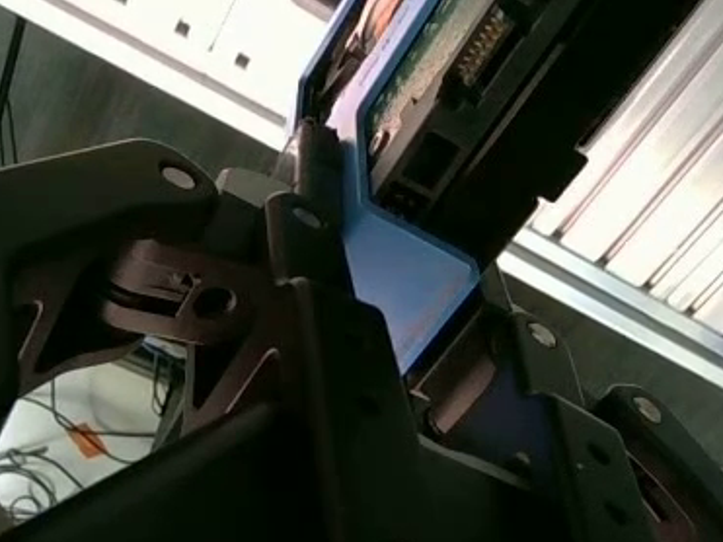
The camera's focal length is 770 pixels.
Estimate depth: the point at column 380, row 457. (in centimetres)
approx. 7.7 cm

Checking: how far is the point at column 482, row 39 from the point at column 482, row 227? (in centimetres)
approx. 3.1 cm

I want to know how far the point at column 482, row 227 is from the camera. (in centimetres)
approx. 13.1 cm

